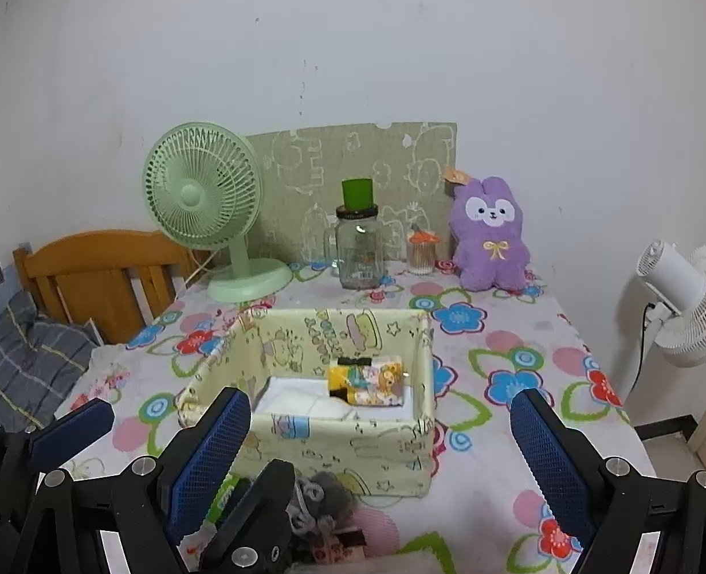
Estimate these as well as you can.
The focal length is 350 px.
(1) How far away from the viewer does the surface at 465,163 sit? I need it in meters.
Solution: 0.634 m
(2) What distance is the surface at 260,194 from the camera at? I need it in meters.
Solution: 0.525 m
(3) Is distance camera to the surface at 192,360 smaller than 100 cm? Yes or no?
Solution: yes
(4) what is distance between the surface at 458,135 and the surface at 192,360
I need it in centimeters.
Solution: 60.2 cm
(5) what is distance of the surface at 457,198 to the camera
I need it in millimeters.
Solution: 621 mm
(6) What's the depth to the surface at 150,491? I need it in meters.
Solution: 0.063 m
